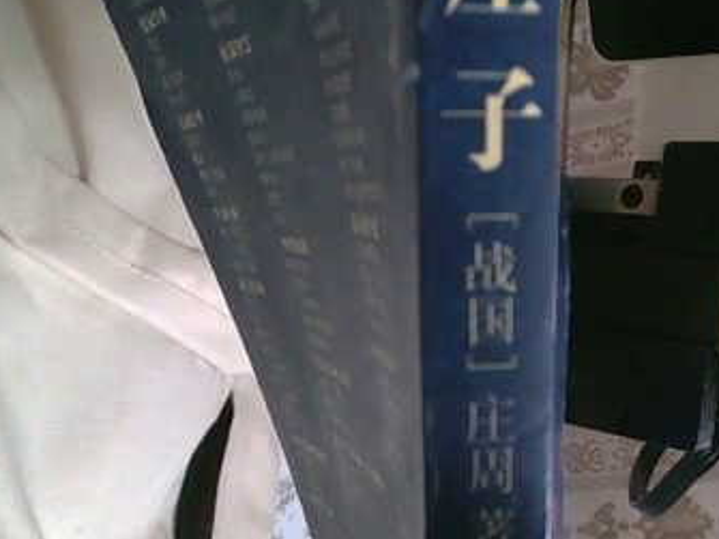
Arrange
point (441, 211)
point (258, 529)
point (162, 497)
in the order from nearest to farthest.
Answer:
point (441, 211) → point (162, 497) → point (258, 529)

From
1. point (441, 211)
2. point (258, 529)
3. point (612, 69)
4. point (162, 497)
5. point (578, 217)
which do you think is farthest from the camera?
point (612, 69)

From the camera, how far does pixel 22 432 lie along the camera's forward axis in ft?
0.91

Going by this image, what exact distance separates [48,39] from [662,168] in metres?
0.23

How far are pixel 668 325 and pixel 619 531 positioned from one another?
637 mm

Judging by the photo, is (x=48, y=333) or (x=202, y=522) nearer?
(x=48, y=333)

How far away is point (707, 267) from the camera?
17.4cm

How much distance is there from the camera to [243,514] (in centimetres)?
40.3

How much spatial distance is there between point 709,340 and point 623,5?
78 mm

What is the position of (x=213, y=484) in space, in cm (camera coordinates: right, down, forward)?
(-6.6, 9.8, 38.4)

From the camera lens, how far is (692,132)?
194mm

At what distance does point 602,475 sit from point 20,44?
0.62 metres

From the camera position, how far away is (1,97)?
0.30 meters

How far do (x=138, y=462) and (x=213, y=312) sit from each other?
0.07m

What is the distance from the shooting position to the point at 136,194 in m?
0.34

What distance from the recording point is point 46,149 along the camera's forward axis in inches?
12.29

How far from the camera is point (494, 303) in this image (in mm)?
51

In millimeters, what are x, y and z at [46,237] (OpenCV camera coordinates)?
(-107, -10, 305)

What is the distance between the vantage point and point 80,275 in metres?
0.32

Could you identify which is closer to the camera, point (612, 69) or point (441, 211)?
point (441, 211)

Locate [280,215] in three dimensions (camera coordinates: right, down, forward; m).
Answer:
(-0.010, -0.007, 0.117)

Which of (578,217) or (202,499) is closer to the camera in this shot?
(578,217)

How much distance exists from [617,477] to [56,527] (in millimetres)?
577
